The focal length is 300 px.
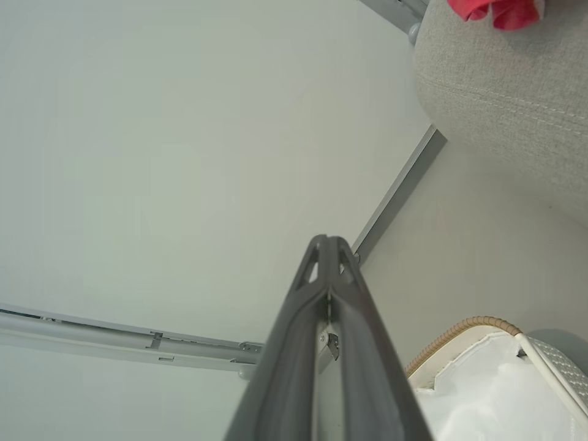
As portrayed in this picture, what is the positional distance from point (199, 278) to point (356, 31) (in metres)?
0.692

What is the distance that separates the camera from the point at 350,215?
0.767 meters

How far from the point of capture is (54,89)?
1.912 ft

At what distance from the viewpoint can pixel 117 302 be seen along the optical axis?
0.853m

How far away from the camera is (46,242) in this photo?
0.733 m

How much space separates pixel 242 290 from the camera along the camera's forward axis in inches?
34.16

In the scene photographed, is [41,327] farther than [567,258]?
Yes

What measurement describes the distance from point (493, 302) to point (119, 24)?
2.726ft

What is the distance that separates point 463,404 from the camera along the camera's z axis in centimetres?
40.1

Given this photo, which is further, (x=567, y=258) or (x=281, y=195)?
(x=281, y=195)

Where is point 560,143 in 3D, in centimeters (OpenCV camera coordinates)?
(17.2, -5.1, 17.8)

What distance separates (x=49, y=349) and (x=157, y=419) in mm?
328

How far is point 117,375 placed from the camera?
758 mm

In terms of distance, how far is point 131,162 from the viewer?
26.33 inches

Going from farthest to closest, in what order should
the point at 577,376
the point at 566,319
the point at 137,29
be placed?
the point at 137,29, the point at 566,319, the point at 577,376

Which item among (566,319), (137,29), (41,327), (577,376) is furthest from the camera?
(41,327)

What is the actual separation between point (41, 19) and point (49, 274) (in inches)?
22.43

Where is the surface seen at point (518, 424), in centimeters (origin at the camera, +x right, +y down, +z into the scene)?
(29.3, 26.7, 33.5)

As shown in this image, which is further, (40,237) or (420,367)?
(40,237)

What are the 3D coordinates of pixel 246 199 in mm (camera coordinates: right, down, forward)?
(-112, -49, 732)

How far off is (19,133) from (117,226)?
251mm

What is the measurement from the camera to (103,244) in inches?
29.70

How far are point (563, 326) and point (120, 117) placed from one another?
0.856 metres
